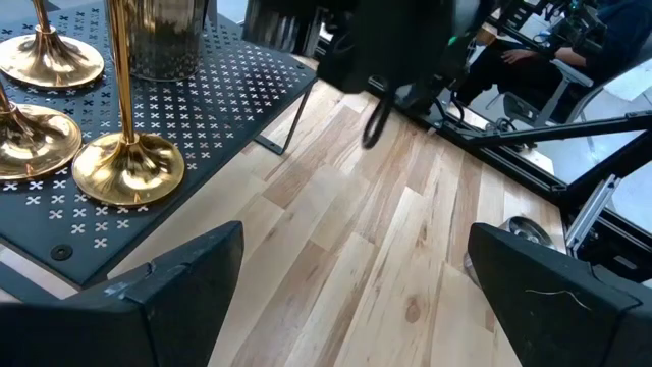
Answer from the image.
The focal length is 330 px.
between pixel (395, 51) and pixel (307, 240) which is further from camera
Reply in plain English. Pixel (307, 240), I'd say.
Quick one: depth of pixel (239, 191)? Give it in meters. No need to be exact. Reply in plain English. Approximately 0.42 m.
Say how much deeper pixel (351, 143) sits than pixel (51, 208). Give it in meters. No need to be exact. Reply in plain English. Roughly 0.38 m.
